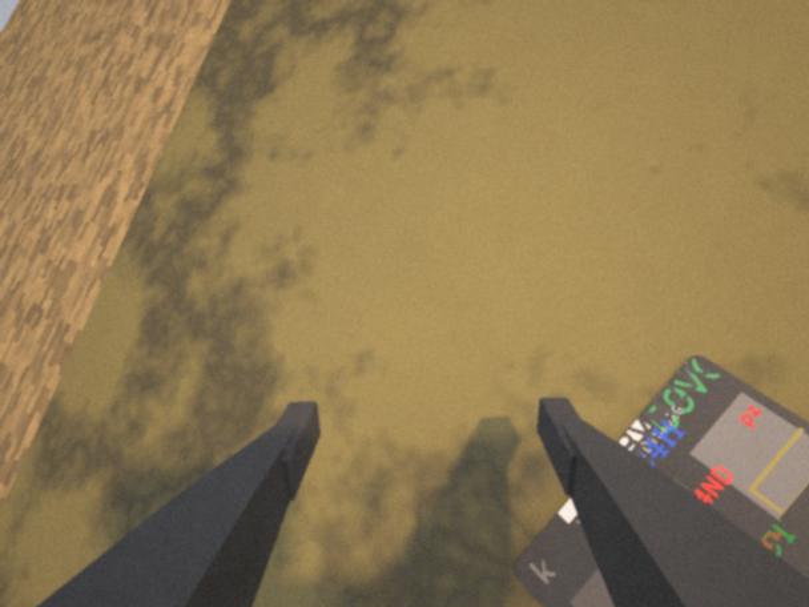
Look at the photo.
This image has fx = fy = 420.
Aligning the TCP with the card at (727, 469) requires a shift to the right.
In the plane at right angles to the fingers, the tool must move to align with the point at (28, 538) by 7 inches to the left and 4 inches down.
To line the gripper up with the point at (331, 53), it should move 2 inches to the left and 5 inches up.
Along the gripper's pointing direction, the point at (28, 538) lies ahead of the fingertips by 2 inches.
Aligning the claw with the point at (745, 92) in the tool frame takes 4 inches to the right and 4 inches up.
